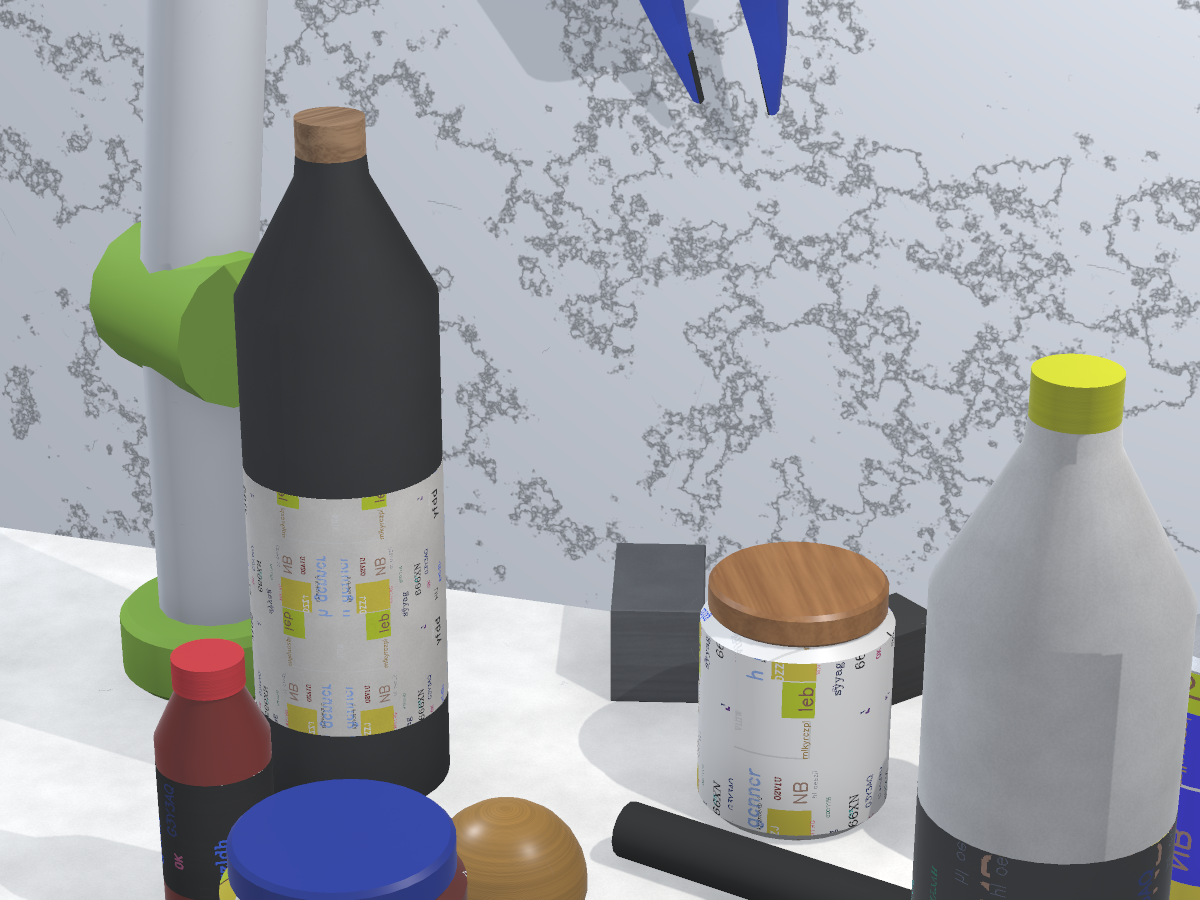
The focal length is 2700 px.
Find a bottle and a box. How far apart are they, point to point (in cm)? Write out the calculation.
Bottle: at (344, 476), depth ≈ 114.6 cm
Box: at (656, 622), depth ≈ 129.1 cm
Gap across the image ≈ 15.3 cm
Depth gap = 129.1 - 114.6 = 14.5 cm
Straight-line distance = sqrt(gap across the image^2 + depth gap^2) = sqrt(15.3^2 + 14.5^2) = 21.1 cm
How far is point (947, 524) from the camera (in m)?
1.56
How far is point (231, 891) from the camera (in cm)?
94.2
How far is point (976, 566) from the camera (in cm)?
87.0
